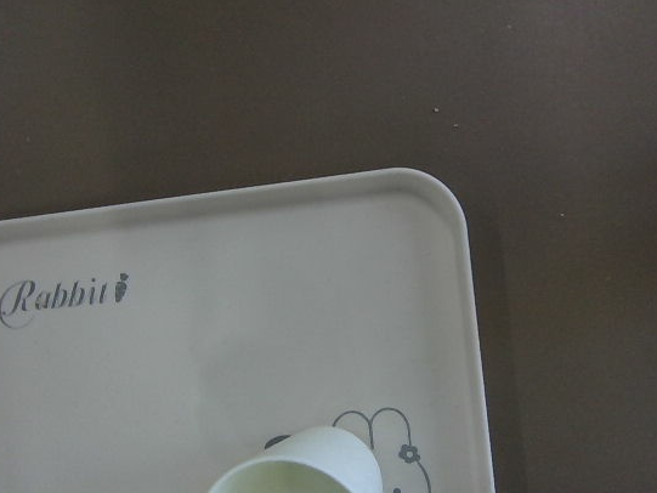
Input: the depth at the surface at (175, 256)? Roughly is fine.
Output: around 32 centimetres
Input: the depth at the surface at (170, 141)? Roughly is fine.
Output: around 32 centimetres
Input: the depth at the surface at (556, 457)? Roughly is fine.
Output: around 27 centimetres
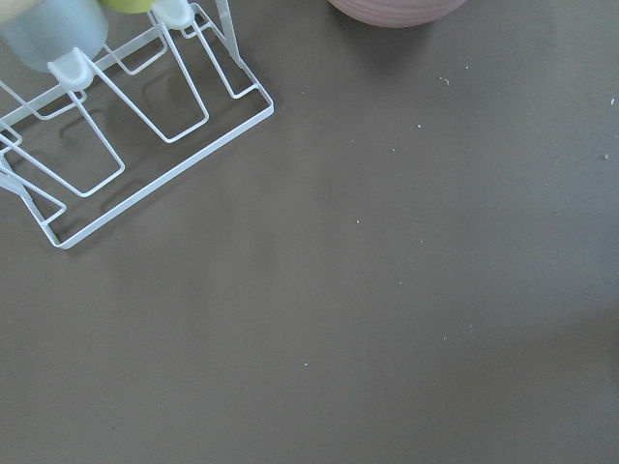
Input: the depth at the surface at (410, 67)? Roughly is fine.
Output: around 44 centimetres
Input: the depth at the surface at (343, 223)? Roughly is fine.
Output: around 41 centimetres
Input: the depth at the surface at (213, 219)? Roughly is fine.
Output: around 40 centimetres
